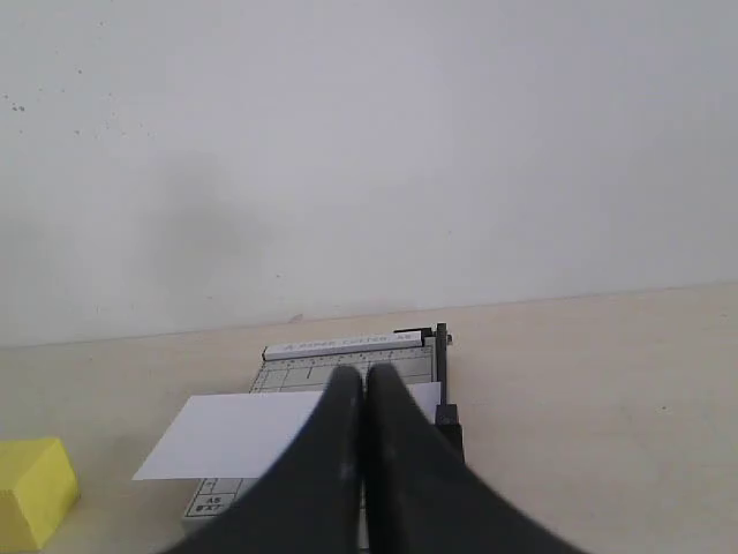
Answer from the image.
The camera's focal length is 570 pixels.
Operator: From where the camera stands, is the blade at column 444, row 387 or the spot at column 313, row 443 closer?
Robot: spot at column 313, row 443
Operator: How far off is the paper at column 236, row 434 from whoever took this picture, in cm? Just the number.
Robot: 48
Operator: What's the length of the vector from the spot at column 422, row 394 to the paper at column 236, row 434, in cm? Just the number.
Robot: 16
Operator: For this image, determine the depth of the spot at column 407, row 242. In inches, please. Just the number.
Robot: 27
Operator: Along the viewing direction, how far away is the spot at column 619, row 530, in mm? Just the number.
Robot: 374
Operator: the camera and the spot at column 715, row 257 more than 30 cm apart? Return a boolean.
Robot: True
